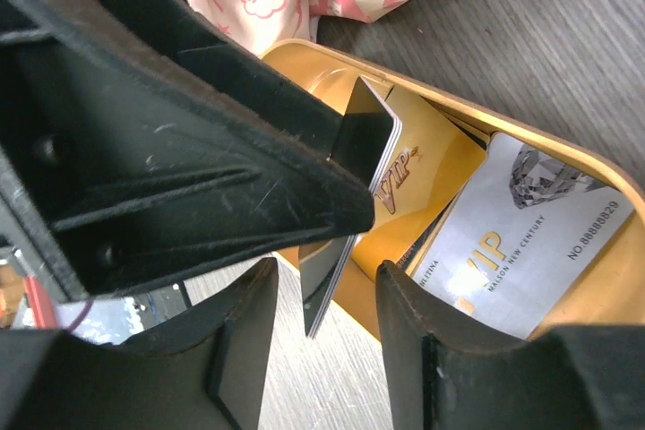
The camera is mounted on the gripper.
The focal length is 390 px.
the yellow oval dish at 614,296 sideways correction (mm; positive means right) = +102
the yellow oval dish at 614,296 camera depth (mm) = 134
